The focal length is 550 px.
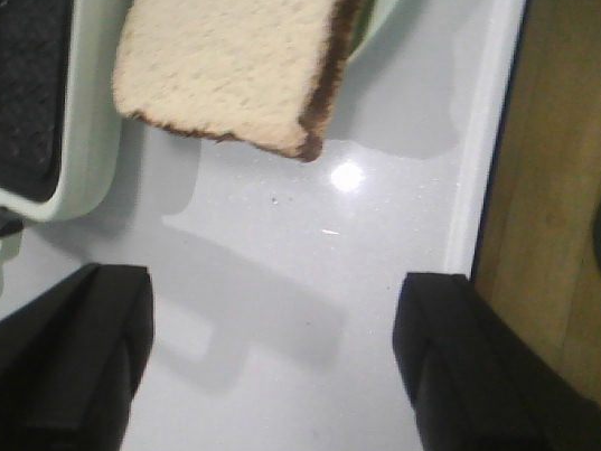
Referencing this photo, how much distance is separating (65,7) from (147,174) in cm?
10.5

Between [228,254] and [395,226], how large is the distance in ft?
0.338

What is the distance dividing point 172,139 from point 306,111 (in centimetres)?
13.8

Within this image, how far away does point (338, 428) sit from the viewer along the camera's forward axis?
262 mm

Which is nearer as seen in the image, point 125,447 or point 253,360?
point 253,360

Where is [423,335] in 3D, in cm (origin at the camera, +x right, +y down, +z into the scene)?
(2.1, 1.9, 9.9)

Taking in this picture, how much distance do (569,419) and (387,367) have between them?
0.172 metres

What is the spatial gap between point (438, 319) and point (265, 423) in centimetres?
21.5

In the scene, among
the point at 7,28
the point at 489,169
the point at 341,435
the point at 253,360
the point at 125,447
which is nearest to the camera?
the point at 489,169

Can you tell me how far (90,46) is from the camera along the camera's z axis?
0.283 m

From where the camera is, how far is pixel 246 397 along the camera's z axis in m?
0.297

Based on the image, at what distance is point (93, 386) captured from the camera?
3.06 inches

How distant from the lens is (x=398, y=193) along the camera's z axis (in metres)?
0.231

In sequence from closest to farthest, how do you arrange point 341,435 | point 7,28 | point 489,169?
point 489,169, point 341,435, point 7,28

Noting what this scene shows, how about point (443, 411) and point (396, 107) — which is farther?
point (396, 107)

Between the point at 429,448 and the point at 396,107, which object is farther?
the point at 396,107

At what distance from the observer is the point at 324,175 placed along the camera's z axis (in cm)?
25.5

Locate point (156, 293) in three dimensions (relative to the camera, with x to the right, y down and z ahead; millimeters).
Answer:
(-89, 42, 341)

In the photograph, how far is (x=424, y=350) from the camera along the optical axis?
9.8 centimetres

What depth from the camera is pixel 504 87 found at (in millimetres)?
203

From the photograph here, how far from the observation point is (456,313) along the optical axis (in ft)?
0.325

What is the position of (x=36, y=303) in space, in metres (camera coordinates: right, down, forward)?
(-0.043, 0.013, 0.090)

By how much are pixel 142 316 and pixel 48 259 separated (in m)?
0.355
